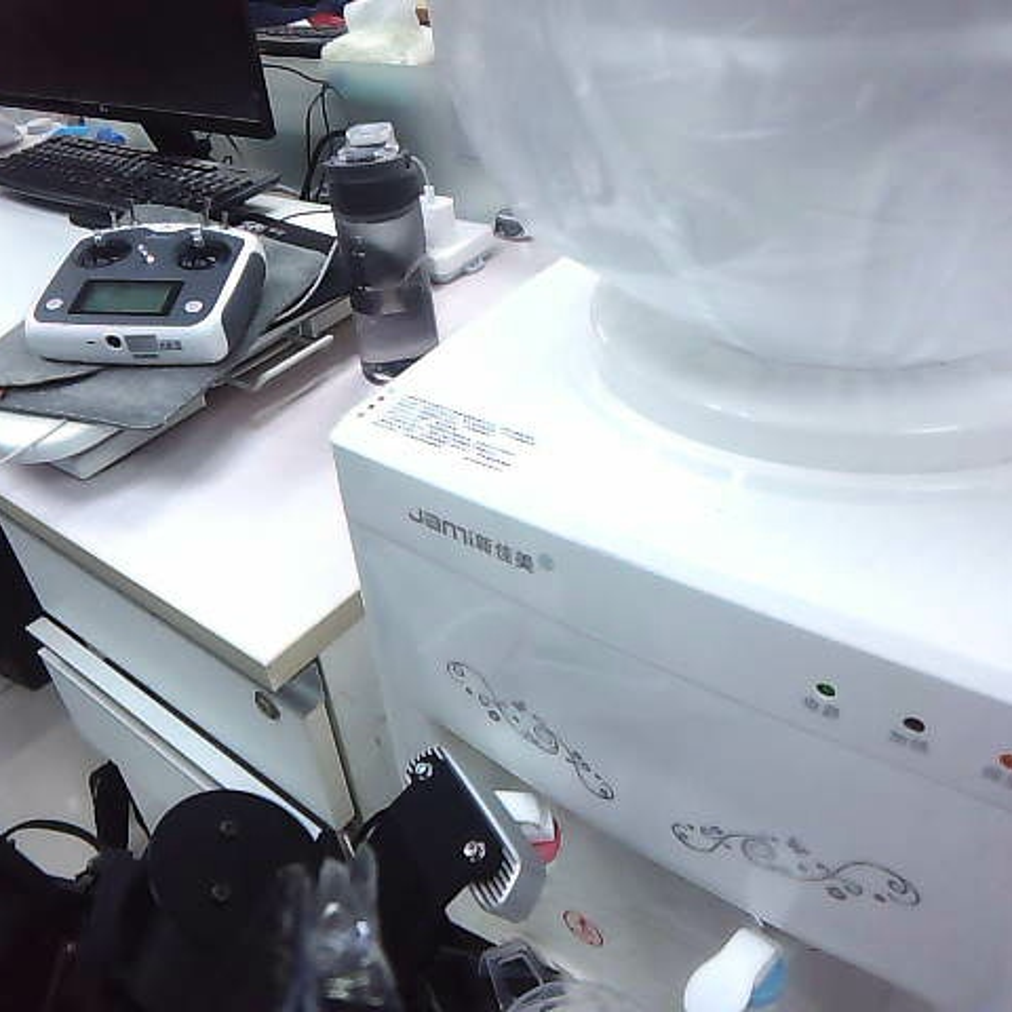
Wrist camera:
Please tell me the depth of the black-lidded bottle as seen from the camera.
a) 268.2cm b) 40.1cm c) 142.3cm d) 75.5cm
d
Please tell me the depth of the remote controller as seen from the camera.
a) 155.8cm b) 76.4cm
b
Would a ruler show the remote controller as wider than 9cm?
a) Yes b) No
a
